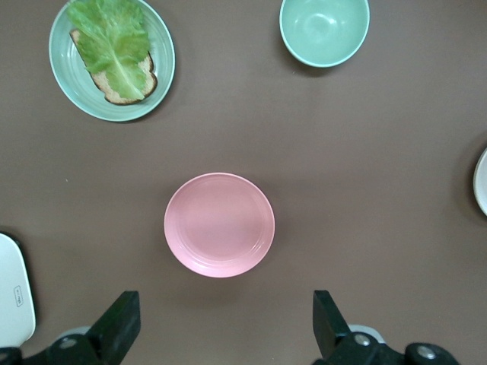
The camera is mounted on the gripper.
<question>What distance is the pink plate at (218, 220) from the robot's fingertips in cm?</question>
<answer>39 cm</answer>
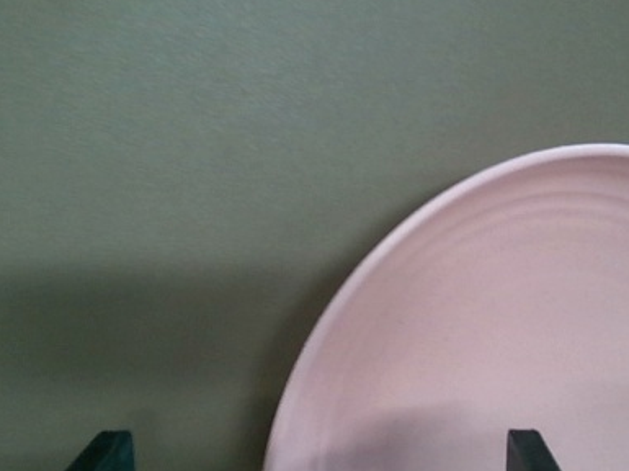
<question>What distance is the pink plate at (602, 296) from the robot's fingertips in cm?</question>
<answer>10 cm</answer>
